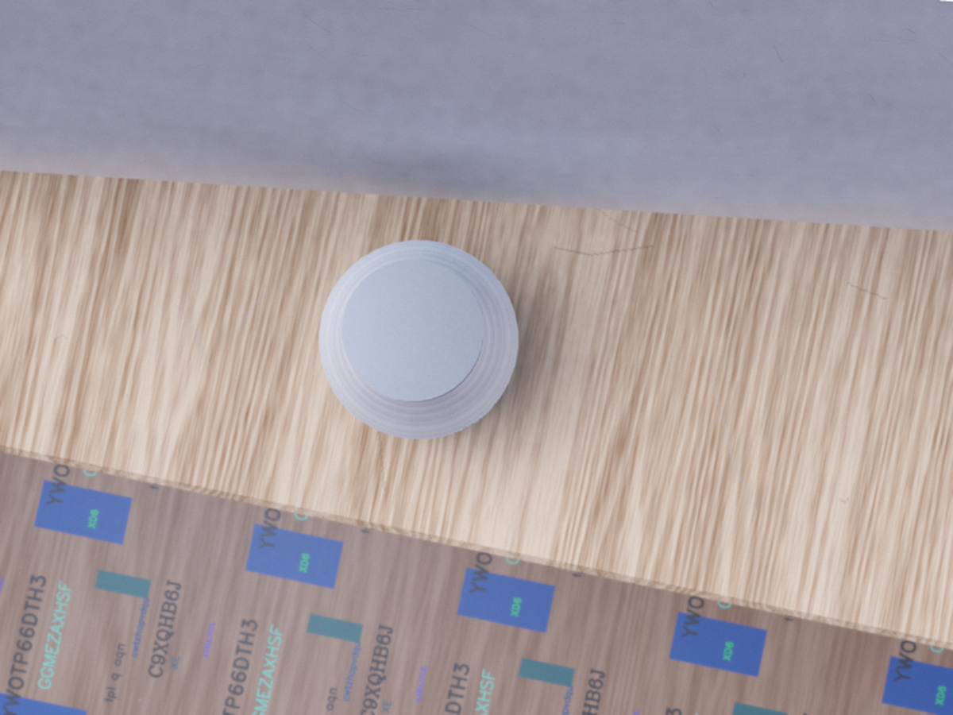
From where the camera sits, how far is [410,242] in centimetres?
42.4

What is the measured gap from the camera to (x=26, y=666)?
4.768 ft

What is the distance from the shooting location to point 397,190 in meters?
0.50

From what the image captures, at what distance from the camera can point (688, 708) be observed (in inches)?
57.14

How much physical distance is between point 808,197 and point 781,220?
51mm

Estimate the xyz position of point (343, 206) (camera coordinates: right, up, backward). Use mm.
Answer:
(-38, 43, -517)

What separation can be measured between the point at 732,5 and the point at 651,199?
0.22 metres

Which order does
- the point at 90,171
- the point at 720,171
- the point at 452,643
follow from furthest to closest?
1. the point at 452,643
2. the point at 90,171
3. the point at 720,171

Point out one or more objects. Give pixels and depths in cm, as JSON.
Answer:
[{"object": "bottle", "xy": [418, 339], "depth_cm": 38.6}]

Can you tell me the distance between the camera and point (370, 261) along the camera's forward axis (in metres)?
0.42

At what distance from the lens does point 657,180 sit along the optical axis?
453 millimetres

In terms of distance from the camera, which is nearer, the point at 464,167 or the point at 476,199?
the point at 464,167

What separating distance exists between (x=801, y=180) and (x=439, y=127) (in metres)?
0.10

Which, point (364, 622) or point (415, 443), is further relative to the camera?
point (364, 622)

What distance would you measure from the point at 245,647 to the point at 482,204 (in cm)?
99.4

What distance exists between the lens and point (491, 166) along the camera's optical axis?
0.45 meters

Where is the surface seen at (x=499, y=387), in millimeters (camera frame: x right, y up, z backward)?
(5, -7, -422)

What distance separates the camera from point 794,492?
1.685ft
